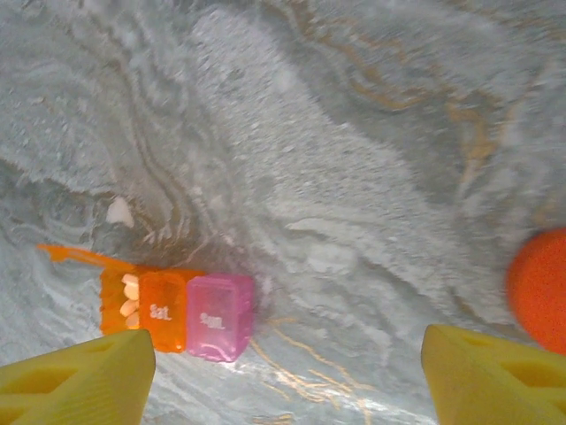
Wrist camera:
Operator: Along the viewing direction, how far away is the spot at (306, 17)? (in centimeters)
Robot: ~17.2 centimeters
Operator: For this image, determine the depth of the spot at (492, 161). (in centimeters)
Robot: ~14.6 centimeters
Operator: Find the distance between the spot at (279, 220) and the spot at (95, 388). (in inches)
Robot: ~4.7 inches
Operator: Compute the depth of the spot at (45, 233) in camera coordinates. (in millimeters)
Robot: ~235 millimeters
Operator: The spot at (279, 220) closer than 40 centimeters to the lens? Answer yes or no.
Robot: Yes
